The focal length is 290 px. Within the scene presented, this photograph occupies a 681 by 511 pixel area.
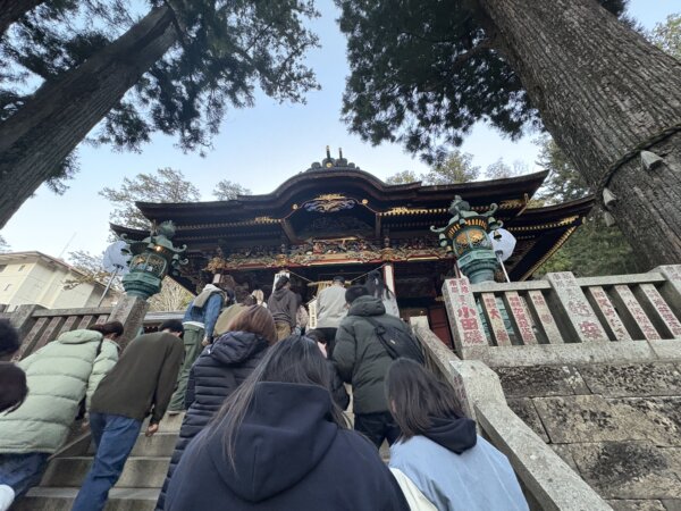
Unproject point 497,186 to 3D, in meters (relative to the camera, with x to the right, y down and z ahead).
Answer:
(3.65, -1.59, 6.77)

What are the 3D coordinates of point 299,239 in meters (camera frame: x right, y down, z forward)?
(-1.22, -0.48, 8.58)

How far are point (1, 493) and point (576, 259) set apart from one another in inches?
585

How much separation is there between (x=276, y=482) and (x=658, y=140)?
153 inches

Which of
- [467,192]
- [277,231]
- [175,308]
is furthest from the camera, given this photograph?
[175,308]

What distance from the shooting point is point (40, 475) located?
2.19 m

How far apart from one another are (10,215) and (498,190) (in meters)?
8.35

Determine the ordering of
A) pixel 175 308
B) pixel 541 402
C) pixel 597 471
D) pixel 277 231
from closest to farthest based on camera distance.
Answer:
pixel 597 471 → pixel 541 402 → pixel 277 231 → pixel 175 308

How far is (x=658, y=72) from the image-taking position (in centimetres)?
292

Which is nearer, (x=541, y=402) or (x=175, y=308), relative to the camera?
(x=541, y=402)

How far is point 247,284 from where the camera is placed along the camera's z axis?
8.42m

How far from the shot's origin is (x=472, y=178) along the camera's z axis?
619 inches

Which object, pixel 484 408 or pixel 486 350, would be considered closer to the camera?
pixel 484 408

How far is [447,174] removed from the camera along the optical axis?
16.1 m

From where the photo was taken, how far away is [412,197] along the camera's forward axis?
7.27 metres

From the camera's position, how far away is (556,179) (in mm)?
12555

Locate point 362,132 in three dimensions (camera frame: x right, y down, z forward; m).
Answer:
(0.62, -3.48, 8.23)

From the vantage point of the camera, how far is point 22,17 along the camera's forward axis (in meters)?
4.56

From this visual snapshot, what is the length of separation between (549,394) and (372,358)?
1472 mm

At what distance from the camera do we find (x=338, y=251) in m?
8.10

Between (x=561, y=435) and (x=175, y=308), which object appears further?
(x=175, y=308)

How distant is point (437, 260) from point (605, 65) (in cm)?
509

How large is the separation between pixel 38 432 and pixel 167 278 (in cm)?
1712
